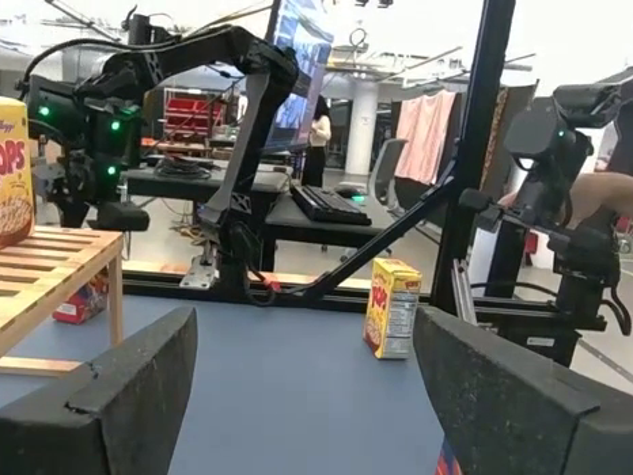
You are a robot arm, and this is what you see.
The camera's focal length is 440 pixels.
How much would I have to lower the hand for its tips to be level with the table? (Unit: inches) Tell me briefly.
I'd estimate 10.0 in.
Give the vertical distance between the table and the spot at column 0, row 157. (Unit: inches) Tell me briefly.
Its height is 9.8 in.
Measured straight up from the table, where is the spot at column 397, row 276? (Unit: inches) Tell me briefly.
Its height is 4.5 in.
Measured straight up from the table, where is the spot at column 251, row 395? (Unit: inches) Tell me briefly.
It's 0.0 in up.
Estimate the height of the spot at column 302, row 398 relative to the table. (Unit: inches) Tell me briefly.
Its height is 0.0 in.
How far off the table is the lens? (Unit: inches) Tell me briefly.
The camera is at 12.0 in.
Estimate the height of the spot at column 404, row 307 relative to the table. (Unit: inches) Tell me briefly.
It's 2.9 in up.
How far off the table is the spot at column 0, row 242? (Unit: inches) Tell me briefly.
Its height is 7.1 in.
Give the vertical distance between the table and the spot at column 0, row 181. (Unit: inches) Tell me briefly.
Its height is 9.1 in.
